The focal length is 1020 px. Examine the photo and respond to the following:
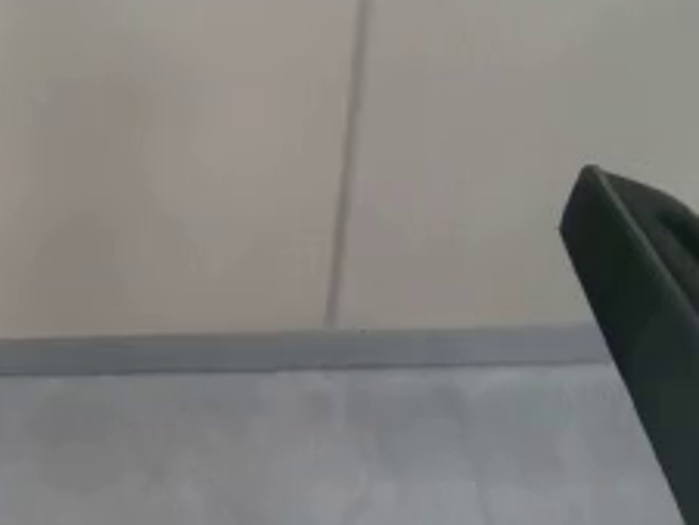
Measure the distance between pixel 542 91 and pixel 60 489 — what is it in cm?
47.9

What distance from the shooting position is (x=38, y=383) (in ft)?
2.834

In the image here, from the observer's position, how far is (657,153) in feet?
2.409

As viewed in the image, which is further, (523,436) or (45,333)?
(523,436)

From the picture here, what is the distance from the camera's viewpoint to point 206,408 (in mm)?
876

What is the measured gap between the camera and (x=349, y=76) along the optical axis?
652mm

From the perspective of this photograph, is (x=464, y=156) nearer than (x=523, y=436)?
Yes

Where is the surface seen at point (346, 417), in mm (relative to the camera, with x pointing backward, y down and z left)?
(-891, 134, 7)

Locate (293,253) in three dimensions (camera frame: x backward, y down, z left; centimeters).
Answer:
(-75.5, -0.7, 4.5)

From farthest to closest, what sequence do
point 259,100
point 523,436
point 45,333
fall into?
point 523,436
point 45,333
point 259,100

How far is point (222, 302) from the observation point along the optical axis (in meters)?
0.781

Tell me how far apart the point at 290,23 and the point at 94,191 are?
18.3 centimetres

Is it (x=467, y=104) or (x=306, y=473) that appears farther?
(x=306, y=473)

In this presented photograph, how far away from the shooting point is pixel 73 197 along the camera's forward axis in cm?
68.4

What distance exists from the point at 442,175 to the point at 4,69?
1.003ft

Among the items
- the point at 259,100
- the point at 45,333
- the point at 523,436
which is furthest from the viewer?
the point at 523,436

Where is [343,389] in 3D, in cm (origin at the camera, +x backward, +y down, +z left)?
(-90.7, 11.2, 1.0)

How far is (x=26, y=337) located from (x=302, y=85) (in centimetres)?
30.8

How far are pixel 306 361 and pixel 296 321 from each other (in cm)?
11.0

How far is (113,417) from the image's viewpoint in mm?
855

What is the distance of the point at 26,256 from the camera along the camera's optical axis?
716mm

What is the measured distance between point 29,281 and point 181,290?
116mm

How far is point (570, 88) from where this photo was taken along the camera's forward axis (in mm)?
684
